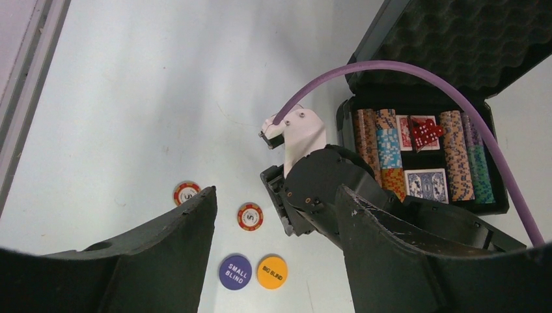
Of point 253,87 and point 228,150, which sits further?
point 253,87

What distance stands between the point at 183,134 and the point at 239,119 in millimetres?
90

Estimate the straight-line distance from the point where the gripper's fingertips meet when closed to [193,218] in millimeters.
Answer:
53

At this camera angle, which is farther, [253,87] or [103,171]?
[253,87]

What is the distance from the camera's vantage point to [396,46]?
398mm

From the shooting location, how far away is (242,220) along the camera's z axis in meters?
0.422

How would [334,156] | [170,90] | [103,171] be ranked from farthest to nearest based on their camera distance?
[170,90] > [103,171] > [334,156]

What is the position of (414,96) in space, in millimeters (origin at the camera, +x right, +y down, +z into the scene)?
(242, -107, 495)

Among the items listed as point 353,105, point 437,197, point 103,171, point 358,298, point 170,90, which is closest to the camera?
point 358,298

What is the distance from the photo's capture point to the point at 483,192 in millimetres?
512

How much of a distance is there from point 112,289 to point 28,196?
412mm

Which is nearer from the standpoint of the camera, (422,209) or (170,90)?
(422,209)

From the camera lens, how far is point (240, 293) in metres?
0.408

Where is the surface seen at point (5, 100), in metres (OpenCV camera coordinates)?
(-0.358, -0.074, 0.365)

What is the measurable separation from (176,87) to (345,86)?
0.294 metres

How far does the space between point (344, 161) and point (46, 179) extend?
0.384m

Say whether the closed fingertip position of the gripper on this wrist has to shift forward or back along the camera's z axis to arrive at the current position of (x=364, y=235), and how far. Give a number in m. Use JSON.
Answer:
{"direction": "back", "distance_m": 0.052}

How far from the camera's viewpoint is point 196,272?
111mm

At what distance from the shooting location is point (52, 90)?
0.380m

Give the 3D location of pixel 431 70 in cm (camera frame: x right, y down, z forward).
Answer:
(25.4, -14.3, 46.2)

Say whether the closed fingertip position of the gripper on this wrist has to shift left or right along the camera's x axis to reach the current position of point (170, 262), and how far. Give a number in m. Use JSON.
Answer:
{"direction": "left", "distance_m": 0.031}

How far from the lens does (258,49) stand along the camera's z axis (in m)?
0.477

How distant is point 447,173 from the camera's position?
521 millimetres

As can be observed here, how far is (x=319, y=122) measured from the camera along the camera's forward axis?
0.299 metres

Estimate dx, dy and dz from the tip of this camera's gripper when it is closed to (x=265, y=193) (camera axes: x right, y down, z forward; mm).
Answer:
(-18, 38, 291)

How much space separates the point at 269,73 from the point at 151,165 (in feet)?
0.789

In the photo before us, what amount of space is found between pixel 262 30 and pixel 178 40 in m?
0.143
